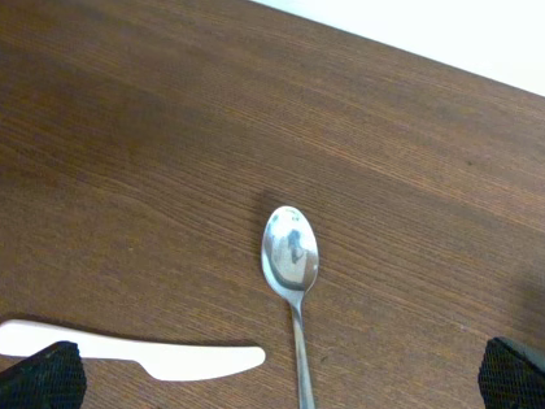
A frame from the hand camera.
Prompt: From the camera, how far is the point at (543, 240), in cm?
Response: Approximately 32.4 centimetres

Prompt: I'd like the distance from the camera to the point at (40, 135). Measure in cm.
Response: Approximately 35.7 centimetres

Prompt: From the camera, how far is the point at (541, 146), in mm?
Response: Approximately 366 millimetres

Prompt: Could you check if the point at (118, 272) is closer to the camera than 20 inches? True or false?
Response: True

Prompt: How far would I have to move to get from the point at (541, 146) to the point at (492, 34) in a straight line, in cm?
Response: Approximately 10.9 centimetres

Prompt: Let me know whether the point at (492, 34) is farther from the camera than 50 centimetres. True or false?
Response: False

